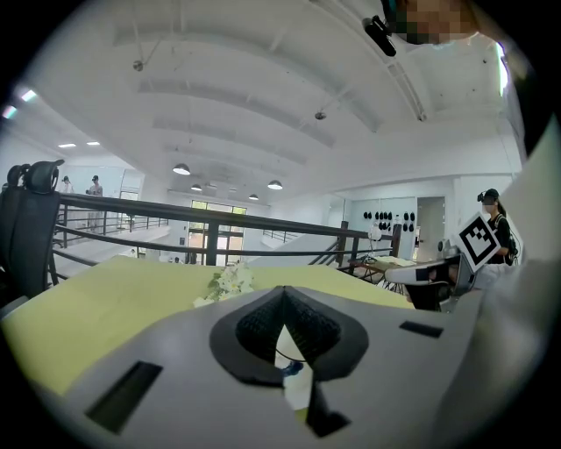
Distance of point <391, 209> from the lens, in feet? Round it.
12 ft.

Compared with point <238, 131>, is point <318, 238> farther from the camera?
No.

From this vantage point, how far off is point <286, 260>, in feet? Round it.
8 ft.

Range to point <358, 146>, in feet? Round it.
10 ft.

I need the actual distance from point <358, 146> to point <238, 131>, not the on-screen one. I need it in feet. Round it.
11 ft.

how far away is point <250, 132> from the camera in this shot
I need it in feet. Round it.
11 ft.

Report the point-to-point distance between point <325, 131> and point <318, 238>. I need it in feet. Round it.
10 ft.

